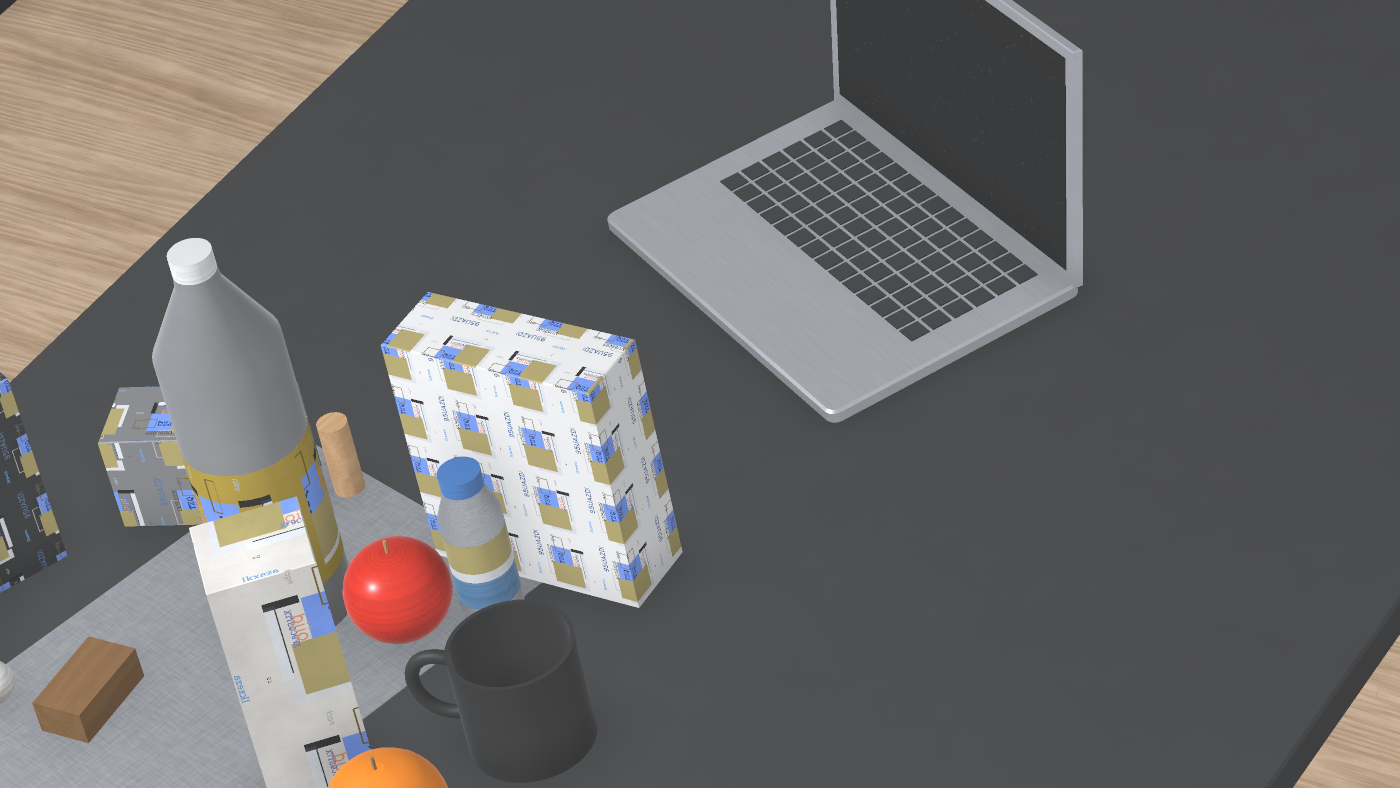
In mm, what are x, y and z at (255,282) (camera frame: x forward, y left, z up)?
(3465, 339, 85)

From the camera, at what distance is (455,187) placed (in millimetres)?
3518

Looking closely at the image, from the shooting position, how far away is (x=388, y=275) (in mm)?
3444

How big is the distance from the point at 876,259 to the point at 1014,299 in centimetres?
11.9

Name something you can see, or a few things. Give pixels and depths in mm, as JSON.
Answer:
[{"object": "block", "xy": [88, 689], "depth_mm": 3090}, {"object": "cylinder", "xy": [340, 454], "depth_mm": 3220}]

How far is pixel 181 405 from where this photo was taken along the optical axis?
3.007 m

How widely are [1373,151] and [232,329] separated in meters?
0.899

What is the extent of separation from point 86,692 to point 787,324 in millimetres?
582

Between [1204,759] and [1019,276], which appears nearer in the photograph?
[1204,759]

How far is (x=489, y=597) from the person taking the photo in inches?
121.89

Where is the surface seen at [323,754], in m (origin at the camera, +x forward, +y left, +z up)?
(2.964, 0.246, -0.235)

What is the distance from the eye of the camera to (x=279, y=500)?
3.055 metres

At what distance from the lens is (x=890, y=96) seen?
3422 mm

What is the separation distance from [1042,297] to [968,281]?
0.060 m

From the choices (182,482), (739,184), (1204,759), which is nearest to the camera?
(1204,759)

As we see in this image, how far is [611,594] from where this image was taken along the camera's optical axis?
3105 mm

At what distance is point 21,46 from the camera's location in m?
4.985

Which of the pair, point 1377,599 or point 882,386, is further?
point 882,386
